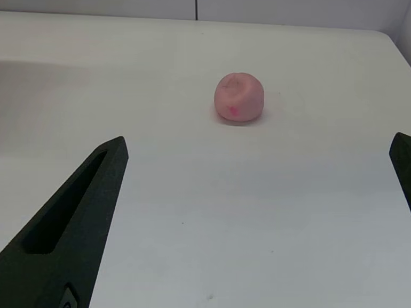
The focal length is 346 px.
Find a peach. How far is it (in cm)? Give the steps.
Pixel: (239, 96)
Edges: (213, 97), (264, 97)
Size in pixels = 264 - 213 = 51 px
Real size: about 6.0 cm
Depth = focal length * real size / size in pixels = 346 * 6.0 / 51 = 40.7 cm
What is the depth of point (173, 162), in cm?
36.3
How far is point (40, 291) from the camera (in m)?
0.066
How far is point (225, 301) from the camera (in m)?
0.249
